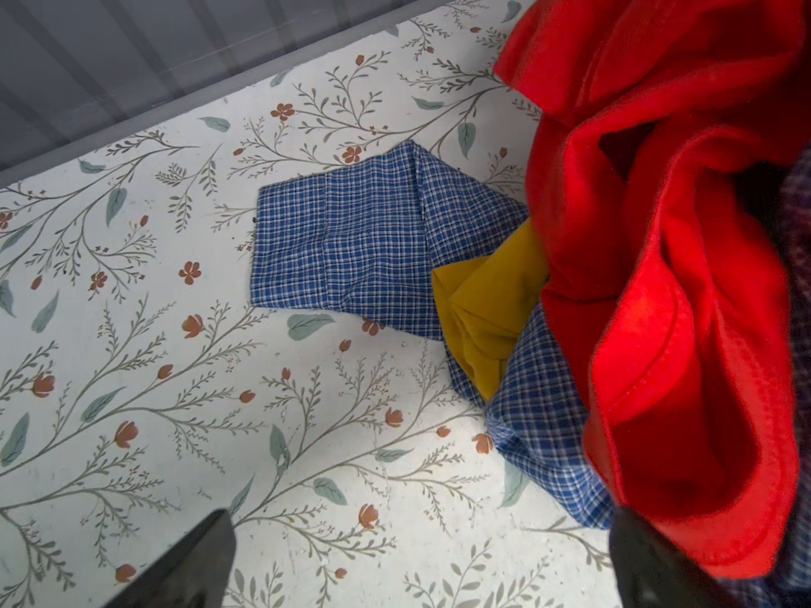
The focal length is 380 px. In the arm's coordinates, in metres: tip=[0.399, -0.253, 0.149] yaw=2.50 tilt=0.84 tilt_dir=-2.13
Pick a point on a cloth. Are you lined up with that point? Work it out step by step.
Cloth: at (684, 275)
Where the gripper would land, going straight down: (436, 496)
Offset right in the picture: about 0.081 m
Offset up in the picture: about 0.063 m
Picture right, in the arm's axes = (cos(yaw), sin(yaw)) = (cos(2.50), sin(2.50)) = (-0.801, 0.598)
Picture up, in the arm's axes = (-sin(yaw), cos(yaw)) = (-0.598, -0.801)
Move = offset right * picture right + offset up * picture up = 0.081 * (-0.801, 0.598) + 0.063 * (-0.598, -0.801) = (-0.103, -0.002) m
Goal = tip + move = (0.399, -0.253) + (-0.103, -0.002) = (0.296, -0.255) m
Length of the move = sqrt((-0.103)^2 + (-0.002)^2) = 0.103 m
Lined up (within 0.02 m)? 0.103 >= 0.02, so no
